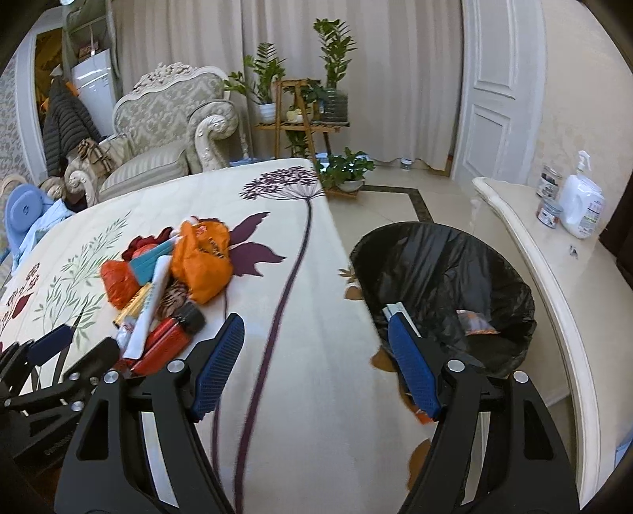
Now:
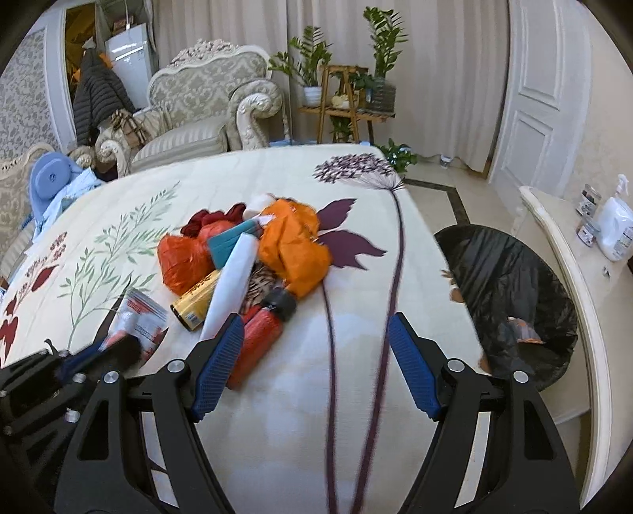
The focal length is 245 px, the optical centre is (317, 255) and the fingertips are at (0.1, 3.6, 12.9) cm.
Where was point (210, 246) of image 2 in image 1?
[132, 266]
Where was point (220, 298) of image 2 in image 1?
[146, 309]
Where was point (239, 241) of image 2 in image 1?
[159, 260]
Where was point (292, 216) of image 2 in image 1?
[193, 234]
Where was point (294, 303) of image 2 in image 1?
[197, 310]
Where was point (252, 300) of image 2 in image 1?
[167, 308]
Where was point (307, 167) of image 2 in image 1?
[238, 186]
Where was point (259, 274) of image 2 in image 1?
[174, 287]
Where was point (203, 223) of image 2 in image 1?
[137, 248]
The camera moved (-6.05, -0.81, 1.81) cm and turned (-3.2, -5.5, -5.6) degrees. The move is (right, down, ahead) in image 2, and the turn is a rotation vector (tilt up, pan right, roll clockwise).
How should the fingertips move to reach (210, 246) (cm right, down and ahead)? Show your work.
In image 1: (132, 266)
Lens distortion: too large to triangulate
Estimated depth ≈ 15.2 cm
Right of the camera ≈ -7.1 cm
Down from the camera ≈ -0.6 cm
Offset = (right, down, depth) - fingertips = (-7.1, -0.6, 15.2) - (0.1, 3.6, 12.9) = (-7.2, -4.2, 2.3) cm
Between the fingers? no
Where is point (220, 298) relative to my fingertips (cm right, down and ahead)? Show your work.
In image 1: (146, 309)
Lens distortion: too large to triangulate
Estimated depth ≈ 13.8 cm
Right of the camera ≈ -5.8 cm
Down from the camera ≈ 2.6 cm
Offset = (right, down, depth) - fingertips = (-5.8, 2.6, 13.8) - (0.1, 3.6, 12.9) = (-5.9, -1.0, 0.9) cm
Between the fingers? no
